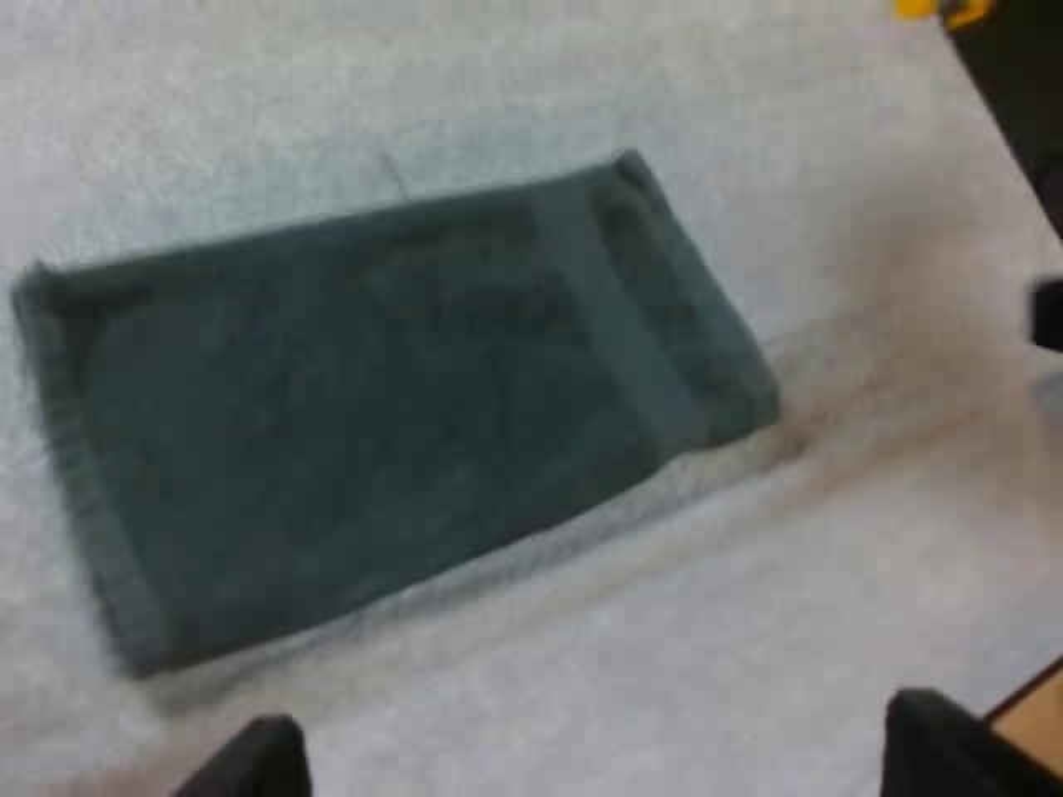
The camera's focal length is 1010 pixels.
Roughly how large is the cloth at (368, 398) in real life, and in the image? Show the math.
Physical size ≈ 27.1 cm
Edge pixels: (63, 481), (727, 302)
Size in pixels = sqrt((727 - 63)^2 + (481 - 302)^2) = 688 px
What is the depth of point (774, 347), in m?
0.456
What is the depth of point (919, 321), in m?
0.519
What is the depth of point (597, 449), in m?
0.395
